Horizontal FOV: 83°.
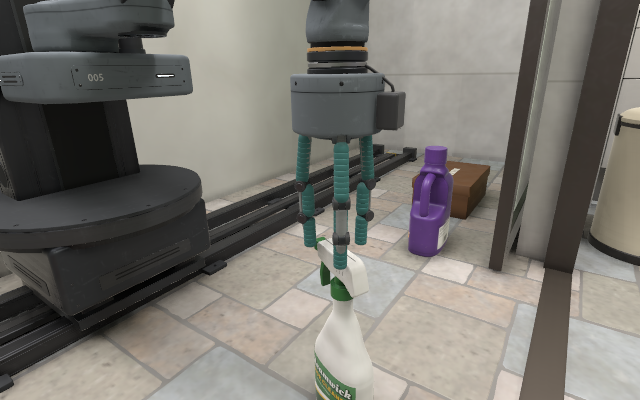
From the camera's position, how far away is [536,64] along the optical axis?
0.729 m

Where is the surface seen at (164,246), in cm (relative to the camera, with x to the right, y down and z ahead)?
(-33.4, 10.0, 77.5)

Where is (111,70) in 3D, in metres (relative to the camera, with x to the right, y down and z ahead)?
(-0.363, -0.226, 0.629)

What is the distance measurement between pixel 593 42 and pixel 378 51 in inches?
60.81

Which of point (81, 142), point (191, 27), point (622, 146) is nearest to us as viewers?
point (81, 142)

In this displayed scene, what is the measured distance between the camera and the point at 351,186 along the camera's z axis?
1505 mm

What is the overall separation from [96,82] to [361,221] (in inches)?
20.18

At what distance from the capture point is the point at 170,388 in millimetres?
589

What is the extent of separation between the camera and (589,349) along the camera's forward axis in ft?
2.138

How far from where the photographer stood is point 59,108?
2.458 ft

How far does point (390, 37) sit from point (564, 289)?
1.720m

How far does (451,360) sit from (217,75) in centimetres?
121.5

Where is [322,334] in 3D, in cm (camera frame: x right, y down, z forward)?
(0.4, 19.0, 50.9)

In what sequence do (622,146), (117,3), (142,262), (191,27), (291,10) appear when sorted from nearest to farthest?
(117,3), (142,262), (622,146), (191,27), (291,10)

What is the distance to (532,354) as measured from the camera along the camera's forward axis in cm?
63.9

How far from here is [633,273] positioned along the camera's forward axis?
0.885 metres

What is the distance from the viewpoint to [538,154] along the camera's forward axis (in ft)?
2.903

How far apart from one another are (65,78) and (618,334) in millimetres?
1082

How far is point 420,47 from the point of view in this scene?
2016 mm

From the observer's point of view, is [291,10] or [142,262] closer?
[142,262]

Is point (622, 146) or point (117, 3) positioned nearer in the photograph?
point (117, 3)

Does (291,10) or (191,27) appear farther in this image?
(291,10)

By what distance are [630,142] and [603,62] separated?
278 mm
